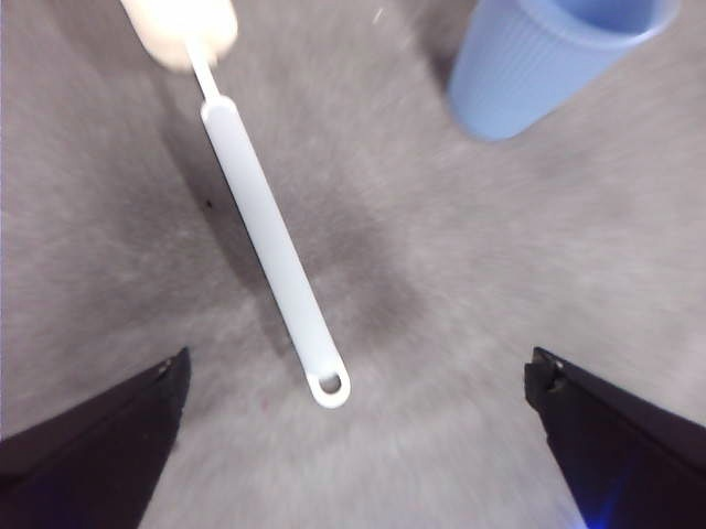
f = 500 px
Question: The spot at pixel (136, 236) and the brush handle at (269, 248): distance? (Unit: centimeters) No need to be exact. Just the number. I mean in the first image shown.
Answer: 7

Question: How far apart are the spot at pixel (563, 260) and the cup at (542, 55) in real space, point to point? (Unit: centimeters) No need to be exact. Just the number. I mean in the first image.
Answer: 12

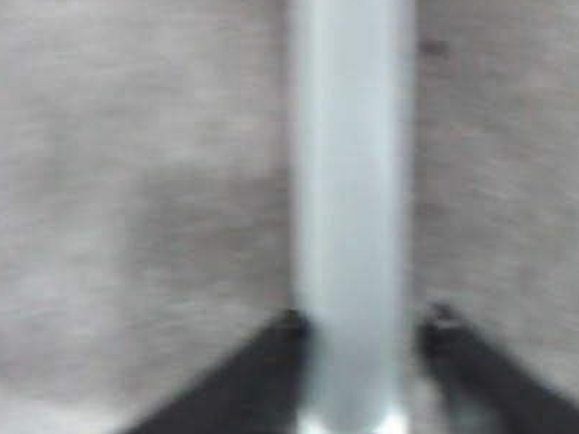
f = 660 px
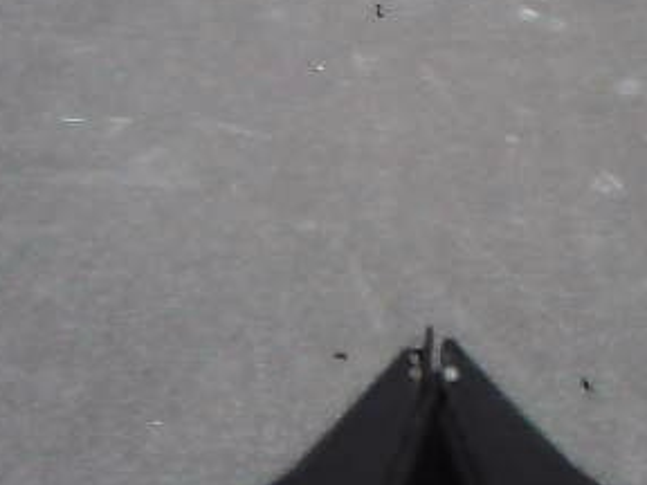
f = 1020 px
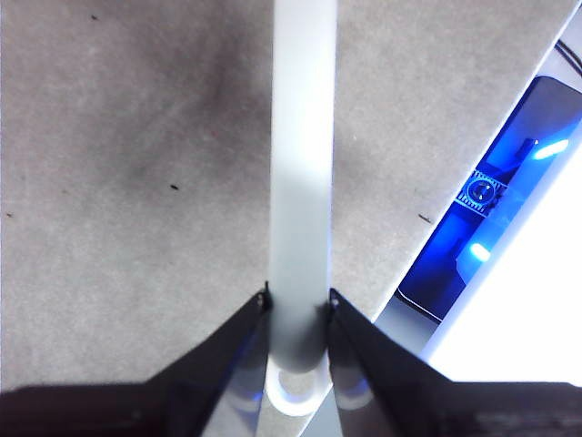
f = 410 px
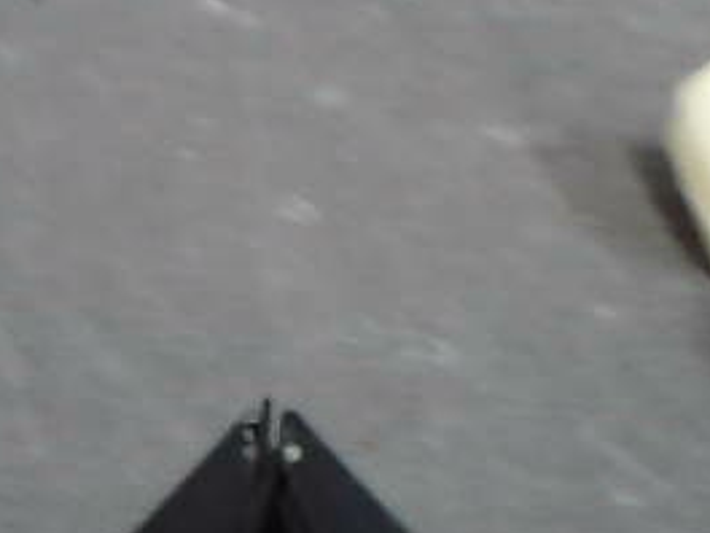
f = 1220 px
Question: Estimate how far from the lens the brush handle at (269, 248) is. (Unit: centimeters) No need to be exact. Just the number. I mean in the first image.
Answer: 25

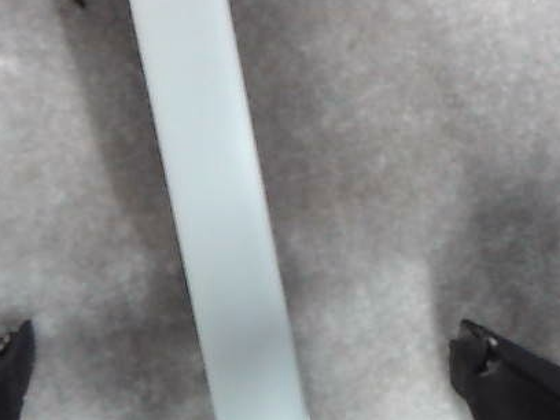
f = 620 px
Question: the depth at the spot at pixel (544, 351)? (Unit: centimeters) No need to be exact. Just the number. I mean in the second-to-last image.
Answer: 36

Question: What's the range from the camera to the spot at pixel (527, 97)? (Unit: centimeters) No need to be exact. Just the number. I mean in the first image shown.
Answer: 26

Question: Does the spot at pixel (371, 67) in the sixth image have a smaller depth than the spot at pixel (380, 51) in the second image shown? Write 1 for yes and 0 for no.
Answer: 0

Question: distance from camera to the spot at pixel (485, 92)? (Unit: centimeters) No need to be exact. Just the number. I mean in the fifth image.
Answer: 49

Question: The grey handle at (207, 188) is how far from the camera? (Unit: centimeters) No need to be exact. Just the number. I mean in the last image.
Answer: 12

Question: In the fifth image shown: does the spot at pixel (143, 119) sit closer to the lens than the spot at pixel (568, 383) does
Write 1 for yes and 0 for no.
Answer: 0

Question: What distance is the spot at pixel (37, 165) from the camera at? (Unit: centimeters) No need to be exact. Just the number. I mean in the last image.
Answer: 13

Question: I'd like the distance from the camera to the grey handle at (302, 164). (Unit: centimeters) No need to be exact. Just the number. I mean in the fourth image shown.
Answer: 11

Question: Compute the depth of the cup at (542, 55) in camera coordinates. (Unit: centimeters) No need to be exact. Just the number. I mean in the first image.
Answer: 23

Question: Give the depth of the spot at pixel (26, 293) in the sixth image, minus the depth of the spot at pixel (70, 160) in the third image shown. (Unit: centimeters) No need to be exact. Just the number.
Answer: -25

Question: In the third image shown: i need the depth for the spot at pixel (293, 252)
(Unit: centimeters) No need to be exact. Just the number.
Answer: 34

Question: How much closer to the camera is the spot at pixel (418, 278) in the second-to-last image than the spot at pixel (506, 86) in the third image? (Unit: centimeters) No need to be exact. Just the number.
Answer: 7

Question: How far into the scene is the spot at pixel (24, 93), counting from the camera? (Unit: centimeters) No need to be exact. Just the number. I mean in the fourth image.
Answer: 28

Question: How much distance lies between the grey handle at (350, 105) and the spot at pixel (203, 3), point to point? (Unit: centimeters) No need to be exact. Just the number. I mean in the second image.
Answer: 4

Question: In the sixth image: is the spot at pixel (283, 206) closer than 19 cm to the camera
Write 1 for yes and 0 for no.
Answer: 1

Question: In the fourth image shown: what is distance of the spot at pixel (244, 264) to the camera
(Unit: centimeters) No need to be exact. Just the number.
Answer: 26

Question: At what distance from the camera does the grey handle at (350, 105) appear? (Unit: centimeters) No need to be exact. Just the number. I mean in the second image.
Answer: 12

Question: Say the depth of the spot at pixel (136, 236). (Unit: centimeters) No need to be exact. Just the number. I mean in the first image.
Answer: 26

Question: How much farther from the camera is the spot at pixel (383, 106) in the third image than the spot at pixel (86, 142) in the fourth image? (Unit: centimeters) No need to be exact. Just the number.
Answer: 15

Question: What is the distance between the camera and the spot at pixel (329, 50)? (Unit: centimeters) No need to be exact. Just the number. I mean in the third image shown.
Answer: 46

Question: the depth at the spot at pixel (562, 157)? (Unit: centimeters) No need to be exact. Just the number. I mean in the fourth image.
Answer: 25

